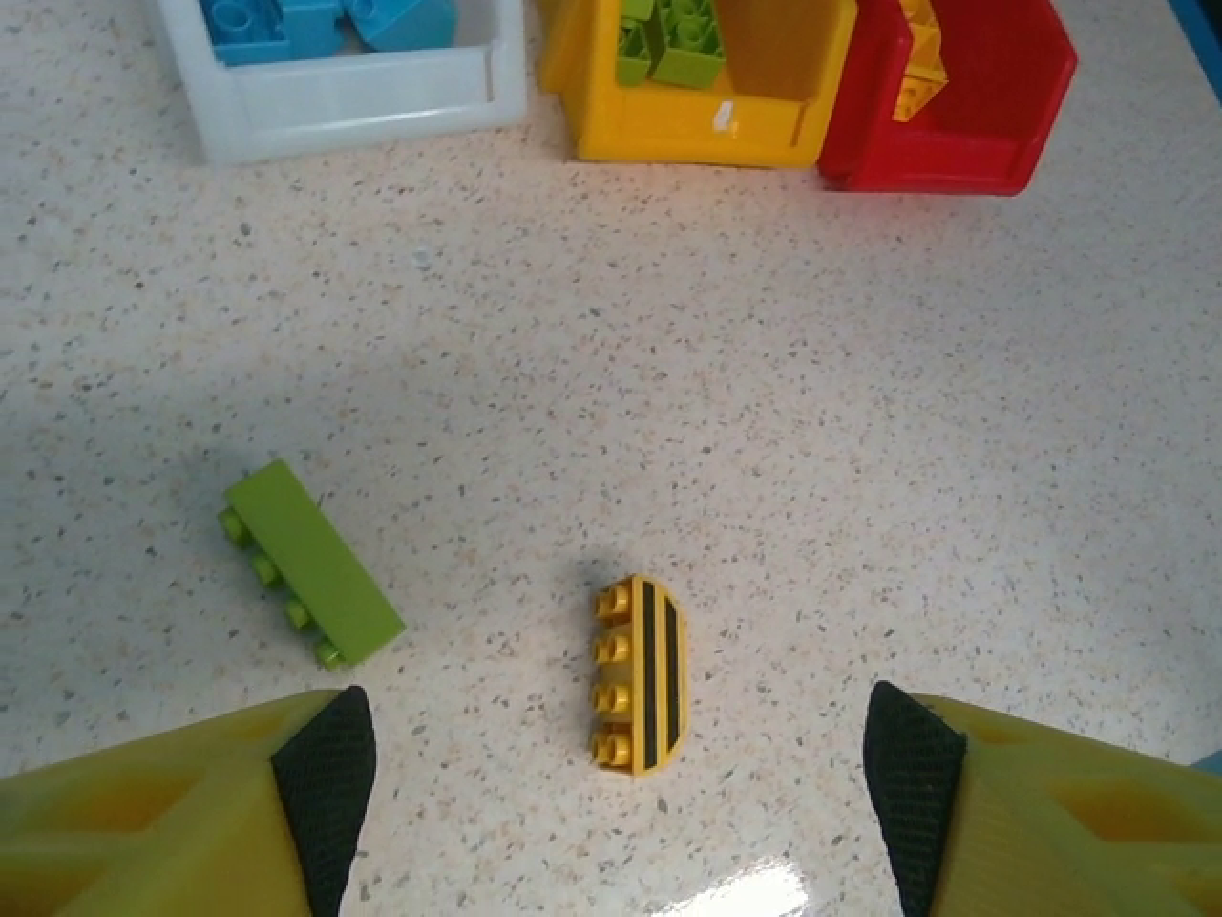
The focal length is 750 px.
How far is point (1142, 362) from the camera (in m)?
0.440
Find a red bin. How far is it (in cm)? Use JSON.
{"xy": [955, 115], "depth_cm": 42.1}
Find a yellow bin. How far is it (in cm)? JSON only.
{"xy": [669, 132], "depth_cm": 31.5}
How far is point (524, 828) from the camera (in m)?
0.242
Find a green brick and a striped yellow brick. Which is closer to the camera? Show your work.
Green brick: at (310, 564), depth ≈ 21.5 cm
Striped yellow brick: at (640, 673), depth ≈ 23.9 cm
Comparison: 21.5 < 23.9
Closer: green brick
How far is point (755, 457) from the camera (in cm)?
31.9
